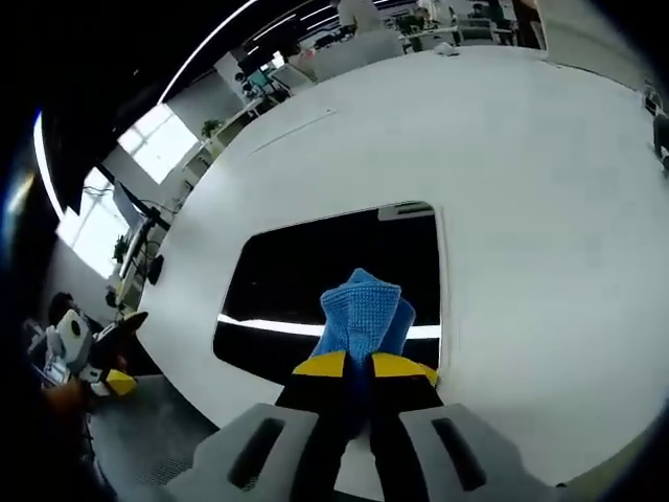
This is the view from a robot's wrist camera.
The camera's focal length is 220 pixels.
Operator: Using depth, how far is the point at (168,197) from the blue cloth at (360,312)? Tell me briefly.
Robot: Around 534.1 centimetres.
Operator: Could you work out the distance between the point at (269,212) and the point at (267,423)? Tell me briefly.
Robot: I get 28.1 centimetres.
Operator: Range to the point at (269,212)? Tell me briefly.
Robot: Maybe 29.3 centimetres.
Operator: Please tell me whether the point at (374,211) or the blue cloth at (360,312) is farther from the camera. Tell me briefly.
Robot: The point at (374,211) sits farther back.
